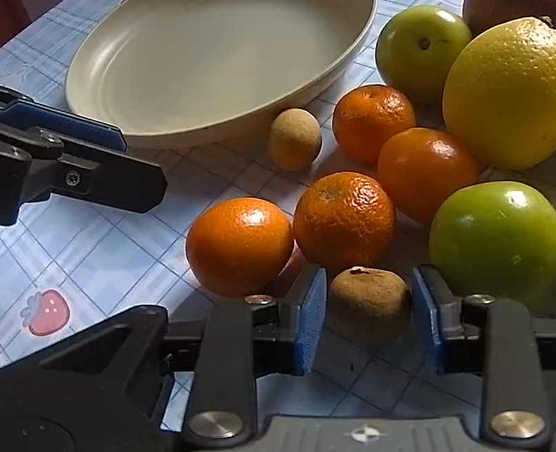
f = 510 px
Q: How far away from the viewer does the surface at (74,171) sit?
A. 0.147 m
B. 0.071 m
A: A
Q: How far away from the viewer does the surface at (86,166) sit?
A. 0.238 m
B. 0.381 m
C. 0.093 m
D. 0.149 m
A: D
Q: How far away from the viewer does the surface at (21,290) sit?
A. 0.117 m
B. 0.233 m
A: B
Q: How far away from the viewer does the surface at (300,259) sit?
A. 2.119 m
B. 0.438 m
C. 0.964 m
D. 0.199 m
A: D
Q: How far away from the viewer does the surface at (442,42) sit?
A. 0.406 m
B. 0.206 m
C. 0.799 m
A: B
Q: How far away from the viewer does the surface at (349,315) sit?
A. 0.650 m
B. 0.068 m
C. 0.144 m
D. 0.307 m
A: C
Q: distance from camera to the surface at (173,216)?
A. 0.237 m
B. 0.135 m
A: A
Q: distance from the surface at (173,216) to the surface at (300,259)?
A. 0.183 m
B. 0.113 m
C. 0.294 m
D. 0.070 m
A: D
